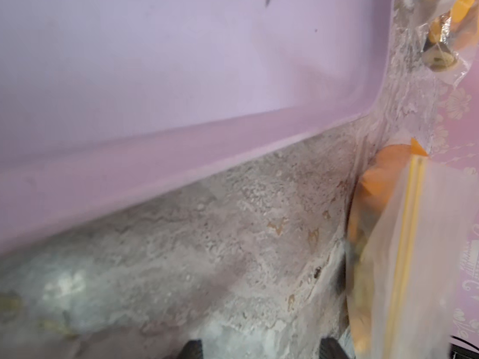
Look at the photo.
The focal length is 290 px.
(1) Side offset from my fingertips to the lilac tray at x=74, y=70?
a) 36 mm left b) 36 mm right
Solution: a
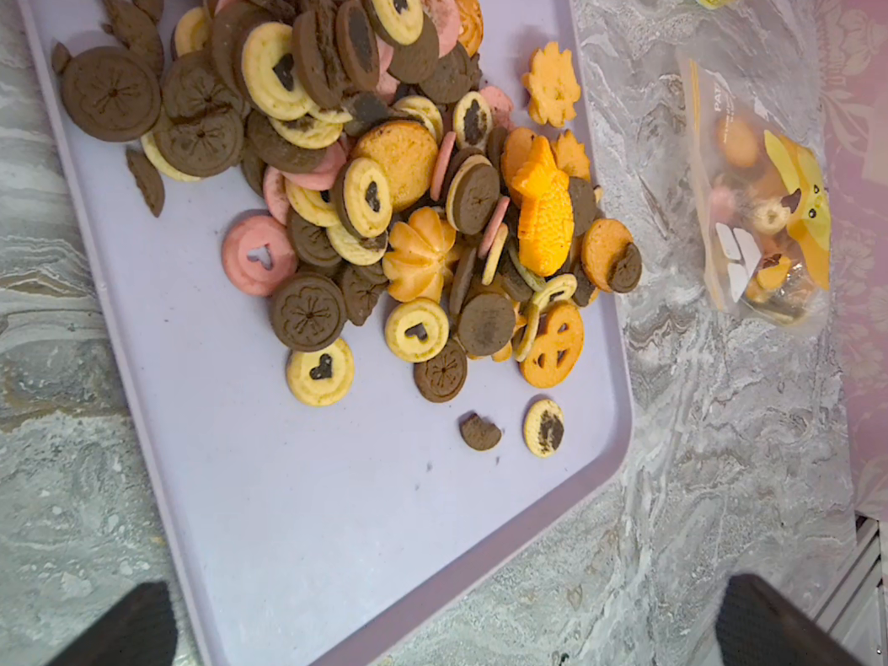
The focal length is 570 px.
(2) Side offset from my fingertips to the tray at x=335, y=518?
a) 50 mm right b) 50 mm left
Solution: b
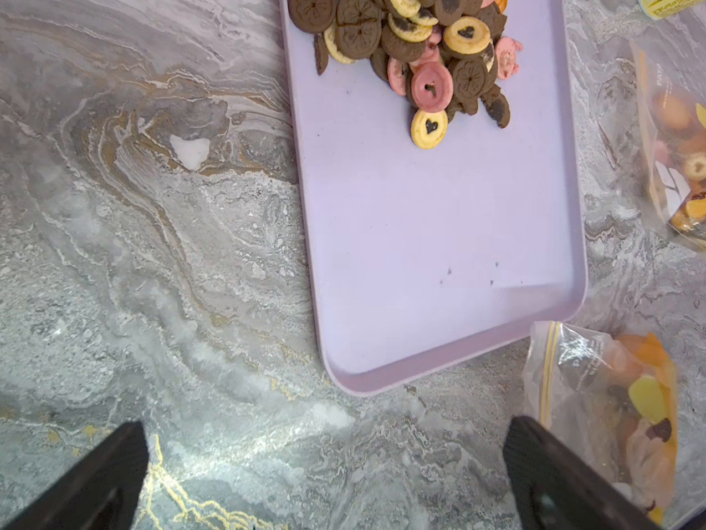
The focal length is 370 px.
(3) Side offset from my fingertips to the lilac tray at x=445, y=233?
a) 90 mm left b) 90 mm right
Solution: b
